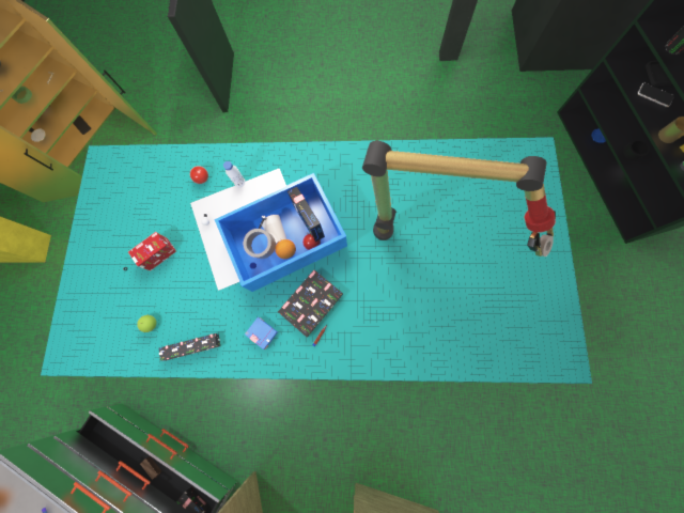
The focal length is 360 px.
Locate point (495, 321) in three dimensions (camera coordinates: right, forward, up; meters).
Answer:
(0.522, 1.215, -0.220)

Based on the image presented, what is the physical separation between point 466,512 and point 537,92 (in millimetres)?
2391

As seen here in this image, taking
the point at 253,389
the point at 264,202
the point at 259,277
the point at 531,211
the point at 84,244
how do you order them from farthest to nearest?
the point at 253,389
the point at 84,244
the point at 264,202
the point at 259,277
the point at 531,211

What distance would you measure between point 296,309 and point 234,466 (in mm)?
1100

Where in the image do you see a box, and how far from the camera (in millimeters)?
(306, 214), 1185 millimeters

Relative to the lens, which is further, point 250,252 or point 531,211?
point 250,252

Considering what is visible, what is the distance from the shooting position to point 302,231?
1324 millimetres

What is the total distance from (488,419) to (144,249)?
1.739 m

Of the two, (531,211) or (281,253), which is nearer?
(531,211)

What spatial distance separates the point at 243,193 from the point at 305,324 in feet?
1.844

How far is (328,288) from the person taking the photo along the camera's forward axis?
48.88 inches

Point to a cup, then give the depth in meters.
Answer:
(275, 228), 1.261 meters

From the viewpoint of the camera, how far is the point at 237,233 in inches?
52.54

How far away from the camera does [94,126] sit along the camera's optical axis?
2.316 m

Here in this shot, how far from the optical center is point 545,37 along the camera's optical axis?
2029 mm

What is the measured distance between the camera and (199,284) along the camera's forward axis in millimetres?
1297

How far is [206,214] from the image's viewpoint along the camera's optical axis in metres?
1.346

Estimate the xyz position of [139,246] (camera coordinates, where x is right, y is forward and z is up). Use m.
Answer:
(-0.715, 1.259, 0.036)

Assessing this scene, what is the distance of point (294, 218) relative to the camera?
52.71 inches
